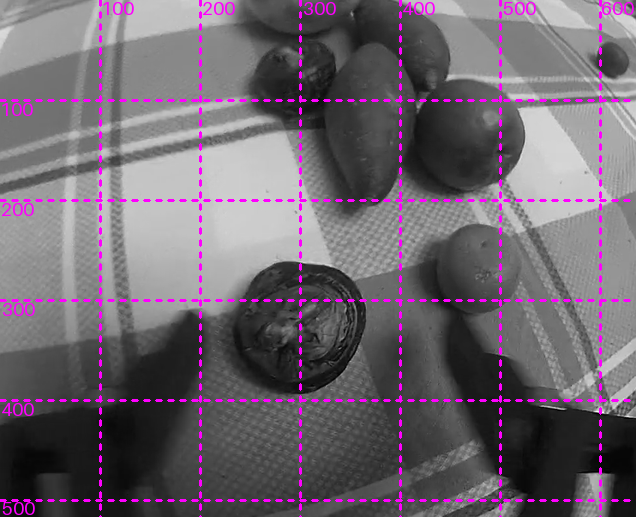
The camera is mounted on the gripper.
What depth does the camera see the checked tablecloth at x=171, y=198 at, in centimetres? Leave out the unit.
15.7
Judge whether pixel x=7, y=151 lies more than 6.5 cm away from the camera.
Yes
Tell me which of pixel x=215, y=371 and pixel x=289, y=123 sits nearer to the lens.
pixel x=215, y=371
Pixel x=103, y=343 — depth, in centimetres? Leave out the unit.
12.8
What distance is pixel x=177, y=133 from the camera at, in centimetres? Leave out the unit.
17.2
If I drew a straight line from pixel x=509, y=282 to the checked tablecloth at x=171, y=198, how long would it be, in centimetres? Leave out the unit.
13.5
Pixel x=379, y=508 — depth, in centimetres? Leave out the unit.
11.4
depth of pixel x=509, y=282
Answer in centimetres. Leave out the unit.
13.3
